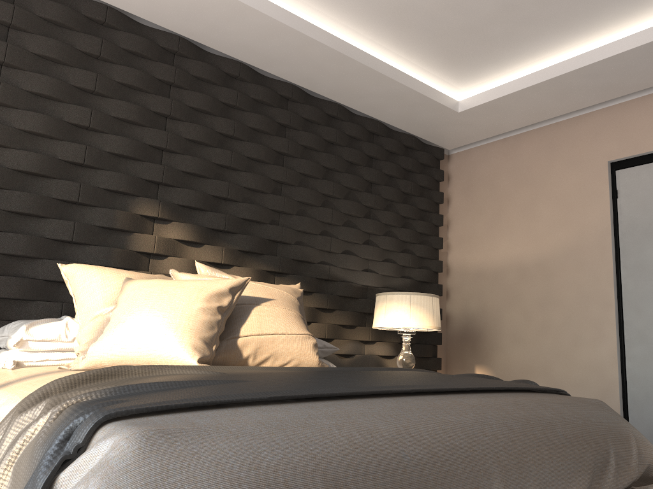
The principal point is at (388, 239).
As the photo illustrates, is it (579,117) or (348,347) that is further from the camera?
(579,117)

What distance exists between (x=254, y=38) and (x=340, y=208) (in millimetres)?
1283

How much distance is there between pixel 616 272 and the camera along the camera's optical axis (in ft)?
12.5

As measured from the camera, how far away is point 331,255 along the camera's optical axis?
3926 millimetres

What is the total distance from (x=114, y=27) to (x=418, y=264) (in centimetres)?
265

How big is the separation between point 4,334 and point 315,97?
242 centimetres

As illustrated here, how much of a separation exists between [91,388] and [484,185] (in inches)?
151

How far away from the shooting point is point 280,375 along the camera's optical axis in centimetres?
163

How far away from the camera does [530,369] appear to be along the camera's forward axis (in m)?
4.12

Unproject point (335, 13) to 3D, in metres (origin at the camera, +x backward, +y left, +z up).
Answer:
(-3.33, 0.31, 1.34)

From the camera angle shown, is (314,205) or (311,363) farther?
(314,205)

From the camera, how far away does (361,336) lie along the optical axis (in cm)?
399

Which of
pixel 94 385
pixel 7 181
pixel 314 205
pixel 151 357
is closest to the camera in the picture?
pixel 94 385

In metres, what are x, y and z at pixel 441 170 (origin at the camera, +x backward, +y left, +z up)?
(-4.86, -0.46, 0.59)

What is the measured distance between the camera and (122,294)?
7.01ft

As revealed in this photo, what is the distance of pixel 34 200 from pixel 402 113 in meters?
2.51

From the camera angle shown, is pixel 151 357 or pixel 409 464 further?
pixel 151 357

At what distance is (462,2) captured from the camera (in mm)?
3186

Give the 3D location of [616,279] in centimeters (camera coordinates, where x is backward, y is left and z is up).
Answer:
(-380, -155, -28)

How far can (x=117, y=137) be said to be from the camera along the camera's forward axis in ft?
9.72

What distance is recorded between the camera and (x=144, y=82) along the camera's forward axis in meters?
3.10

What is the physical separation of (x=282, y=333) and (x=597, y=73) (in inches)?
103

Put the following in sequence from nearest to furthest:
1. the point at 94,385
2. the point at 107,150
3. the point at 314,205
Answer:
the point at 94,385 < the point at 107,150 < the point at 314,205
